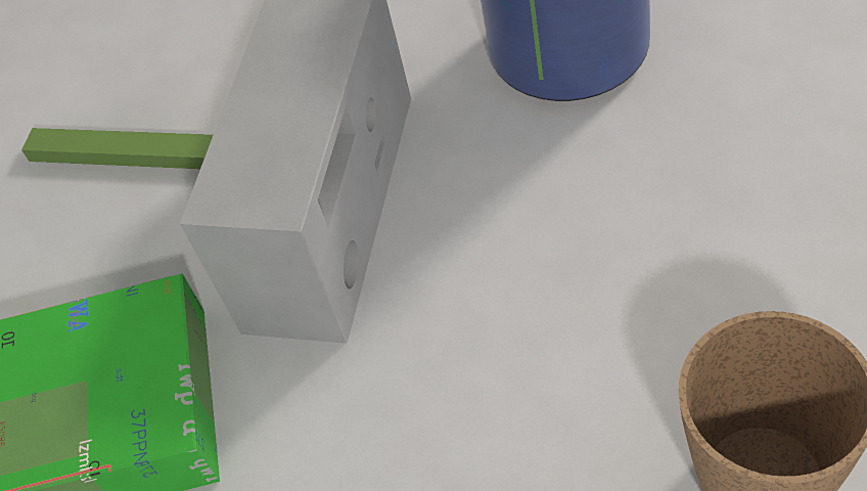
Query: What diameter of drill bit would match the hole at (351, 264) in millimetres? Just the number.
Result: 17
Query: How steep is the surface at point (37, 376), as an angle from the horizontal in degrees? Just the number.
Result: 0
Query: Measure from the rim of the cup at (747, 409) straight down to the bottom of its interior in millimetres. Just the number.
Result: 55
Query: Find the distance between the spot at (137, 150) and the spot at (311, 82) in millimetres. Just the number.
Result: 113
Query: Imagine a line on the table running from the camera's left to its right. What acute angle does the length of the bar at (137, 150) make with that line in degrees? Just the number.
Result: 10
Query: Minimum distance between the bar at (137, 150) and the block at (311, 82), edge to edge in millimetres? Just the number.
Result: 32
